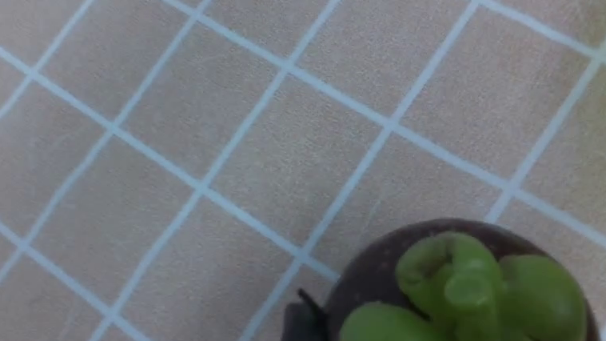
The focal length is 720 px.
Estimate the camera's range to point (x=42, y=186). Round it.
About 9 inches.

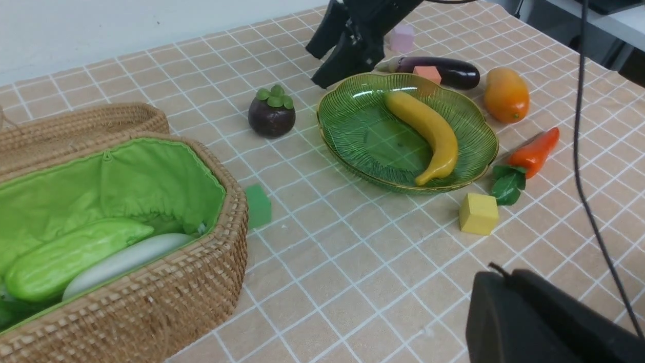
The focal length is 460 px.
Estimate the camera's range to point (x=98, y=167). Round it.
About 17 inches.

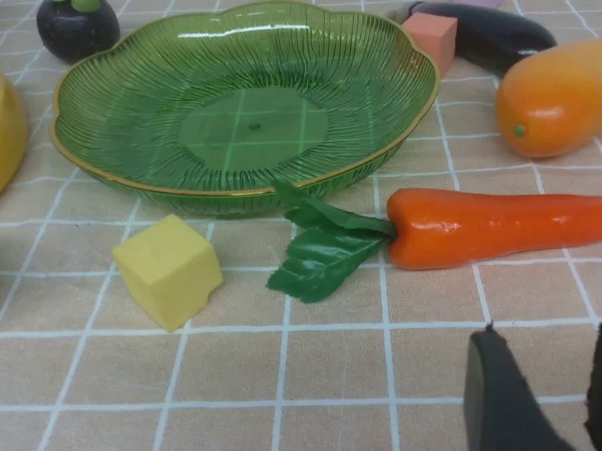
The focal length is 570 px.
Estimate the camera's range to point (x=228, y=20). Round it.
About 18 inches.

